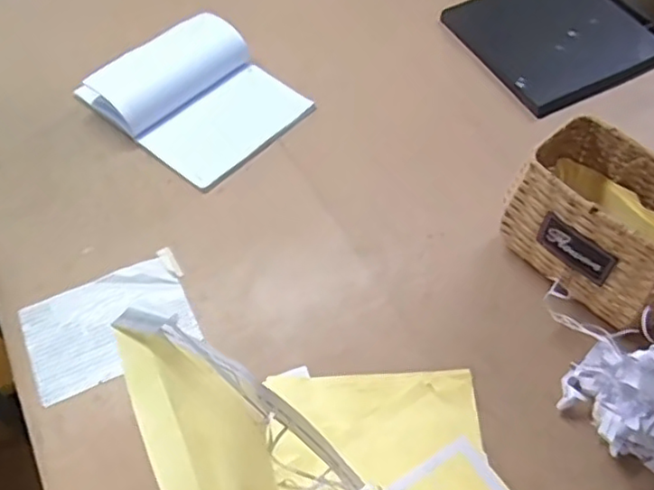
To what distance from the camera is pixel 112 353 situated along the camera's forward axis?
32.78 inches

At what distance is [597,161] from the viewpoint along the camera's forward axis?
0.867 m

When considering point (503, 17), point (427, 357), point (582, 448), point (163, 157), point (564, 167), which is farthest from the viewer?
point (503, 17)

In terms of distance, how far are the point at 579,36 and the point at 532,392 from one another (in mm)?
732

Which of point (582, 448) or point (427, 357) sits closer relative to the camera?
point (582, 448)

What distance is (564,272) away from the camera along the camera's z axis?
81.5 centimetres

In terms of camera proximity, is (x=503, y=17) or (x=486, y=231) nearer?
(x=486, y=231)

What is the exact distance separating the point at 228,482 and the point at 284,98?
34.34 inches

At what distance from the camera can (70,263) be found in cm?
91.6

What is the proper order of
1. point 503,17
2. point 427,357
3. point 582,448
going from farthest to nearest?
point 503,17
point 427,357
point 582,448

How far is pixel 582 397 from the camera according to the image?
0.734 metres

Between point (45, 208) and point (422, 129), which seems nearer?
point (45, 208)

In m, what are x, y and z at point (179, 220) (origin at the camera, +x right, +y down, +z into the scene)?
(-0.213, -0.035, 0.954)

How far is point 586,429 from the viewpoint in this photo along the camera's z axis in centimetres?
72.8

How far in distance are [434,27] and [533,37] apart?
192mm

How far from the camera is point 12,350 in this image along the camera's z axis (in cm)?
85.4

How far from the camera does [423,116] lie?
1098 millimetres

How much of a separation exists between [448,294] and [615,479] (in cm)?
31.3

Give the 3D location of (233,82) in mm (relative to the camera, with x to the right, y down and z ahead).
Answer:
(-154, -273, 1091)

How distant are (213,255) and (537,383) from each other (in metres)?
0.476

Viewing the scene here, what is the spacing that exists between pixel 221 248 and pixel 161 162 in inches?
7.75

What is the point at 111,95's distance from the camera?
3.384 feet

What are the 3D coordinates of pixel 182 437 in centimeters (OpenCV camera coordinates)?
(-6.3, 8.6, 29.0)
